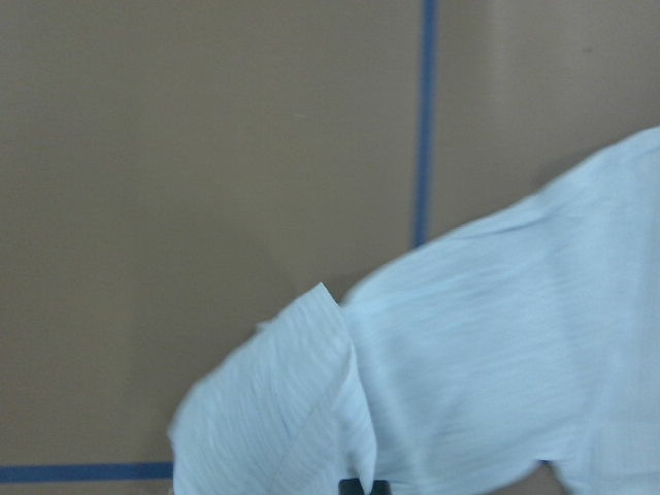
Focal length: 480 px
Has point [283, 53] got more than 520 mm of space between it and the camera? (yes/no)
No.

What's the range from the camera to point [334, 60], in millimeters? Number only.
307

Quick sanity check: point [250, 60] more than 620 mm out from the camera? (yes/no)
No.

